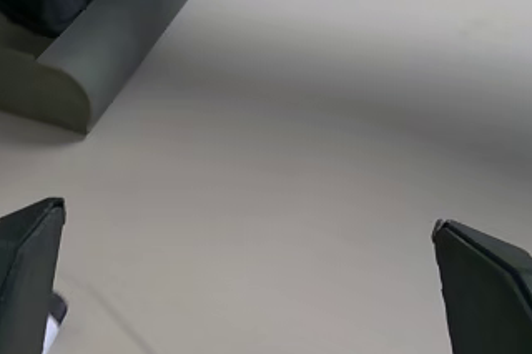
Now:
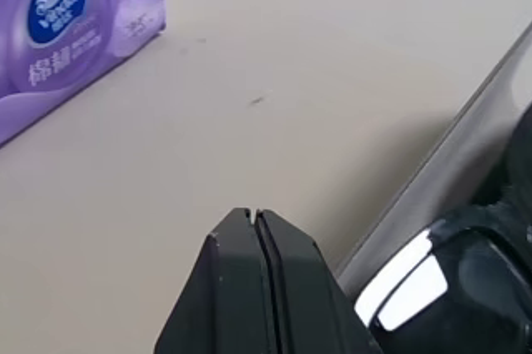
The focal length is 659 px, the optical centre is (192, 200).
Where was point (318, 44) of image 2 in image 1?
out of view
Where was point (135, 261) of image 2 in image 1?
out of view
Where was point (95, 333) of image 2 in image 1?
out of view
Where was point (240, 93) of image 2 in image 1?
out of view
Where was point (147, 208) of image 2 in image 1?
out of view
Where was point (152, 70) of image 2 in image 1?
out of view
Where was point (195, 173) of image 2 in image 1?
out of view
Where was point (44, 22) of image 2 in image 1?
out of view
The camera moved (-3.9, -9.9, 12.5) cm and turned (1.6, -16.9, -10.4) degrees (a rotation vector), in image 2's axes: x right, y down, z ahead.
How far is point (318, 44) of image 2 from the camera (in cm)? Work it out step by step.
Match in image 1: out of view, so can't triangulate
Depth ≈ 26.4 cm
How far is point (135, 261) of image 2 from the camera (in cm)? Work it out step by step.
Match in image 1: out of view, so can't triangulate
Depth ≈ 17.9 cm
